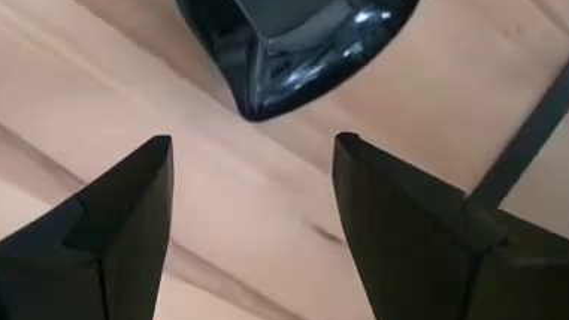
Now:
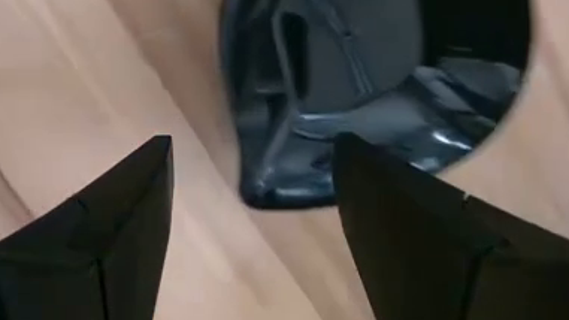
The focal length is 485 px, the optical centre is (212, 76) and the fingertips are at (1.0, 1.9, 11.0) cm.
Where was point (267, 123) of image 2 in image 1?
[246, 56]
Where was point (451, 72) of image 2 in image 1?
out of view
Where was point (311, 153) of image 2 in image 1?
[279, 64]
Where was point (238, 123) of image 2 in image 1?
[221, 66]
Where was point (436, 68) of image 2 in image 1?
out of view
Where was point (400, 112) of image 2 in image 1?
[336, 10]
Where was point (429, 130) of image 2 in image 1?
[355, 13]
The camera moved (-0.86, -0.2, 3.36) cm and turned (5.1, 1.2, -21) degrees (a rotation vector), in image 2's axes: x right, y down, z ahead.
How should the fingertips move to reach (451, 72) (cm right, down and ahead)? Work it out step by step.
Same point in image 1: out of view, so can't triangulate
Depth ≈ 12.0 cm
Right of the camera = (x - centre x) * depth / focal length = (451 - 212) * 12.0 / 485 = 5.9 cm
Down from the camera = (y - centre y) * depth / focal length = (72 - 76) * 12.0 / 485 = -0.1 cm
From the fingertips = (right, down, depth) - fingertips = (5.9, -0.1, 12.0) - (1.0, 1.9, 11.0) = (4.9, -2.0, 1.0) cm
Between the fingers? no
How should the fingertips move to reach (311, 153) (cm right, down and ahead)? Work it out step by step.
Same point in image 1: (279, 64)
Lens distortion: small
Corrected for the turn = (279, 64) rotated by (-5.1, -1.2, 21) degrees = (261, 129)
Parallax in x = 261 - 311 = -50 px
Pixels from centre = 261 - 212 = 49 px
Depth = (focal length * move right - pixels from centre * move ahead) / parallax = (485 * (-0.86) - 49 * 3.36) / (-50) = (-417.1 - 164.64) / (-50) = -581.74 / (-50) = 11.6 cm
Right of the camera = (x - centre x) * depth / focal length = (311 - 212) * 11.6 / 485 = 2.4 cm
Down from the camera = (y - centre y) * depth / focal length = (153 - 76) * 11.6 / 485 = 1.8 cm
From the fingertips = (right, down, depth) - fingertips = (2.4, 1.8, 11.6) - (1.0, 1.9, 11.0) = (1.4, -0.1, 0.6) cm
Between the fingers? maybe
